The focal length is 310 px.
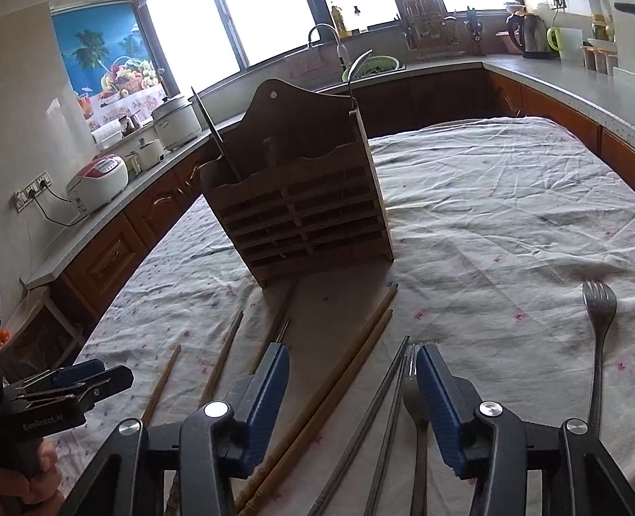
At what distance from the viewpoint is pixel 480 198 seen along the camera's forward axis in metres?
0.309

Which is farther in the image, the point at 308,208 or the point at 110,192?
the point at 110,192

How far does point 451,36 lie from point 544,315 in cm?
171.4

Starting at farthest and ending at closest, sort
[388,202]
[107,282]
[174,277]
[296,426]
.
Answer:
[107,282], [174,277], [388,202], [296,426]

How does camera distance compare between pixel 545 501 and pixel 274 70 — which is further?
pixel 274 70

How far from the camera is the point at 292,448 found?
17.1 cm

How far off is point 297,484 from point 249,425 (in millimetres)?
122

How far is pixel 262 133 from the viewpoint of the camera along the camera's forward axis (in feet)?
0.929

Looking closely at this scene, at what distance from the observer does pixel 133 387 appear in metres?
0.269

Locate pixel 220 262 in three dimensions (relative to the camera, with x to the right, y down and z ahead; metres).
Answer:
(-0.130, 0.005, 0.401)

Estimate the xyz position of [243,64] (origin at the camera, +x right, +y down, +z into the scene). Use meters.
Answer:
(-0.586, -1.445, 1.946)

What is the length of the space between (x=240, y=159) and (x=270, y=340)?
0.177 m

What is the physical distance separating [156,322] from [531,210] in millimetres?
452

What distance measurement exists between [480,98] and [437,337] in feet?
4.351

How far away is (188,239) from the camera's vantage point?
51.5 centimetres

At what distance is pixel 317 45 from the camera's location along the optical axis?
5.280 feet

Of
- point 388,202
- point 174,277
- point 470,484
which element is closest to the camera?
point 470,484

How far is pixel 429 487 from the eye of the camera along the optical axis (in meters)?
0.125

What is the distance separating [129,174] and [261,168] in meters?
1.512

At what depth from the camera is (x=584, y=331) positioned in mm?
149

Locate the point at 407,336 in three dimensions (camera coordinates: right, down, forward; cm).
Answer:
(6.4, 5.7, 21.1)

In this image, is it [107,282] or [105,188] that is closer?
[107,282]

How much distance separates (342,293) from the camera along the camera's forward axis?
273 millimetres
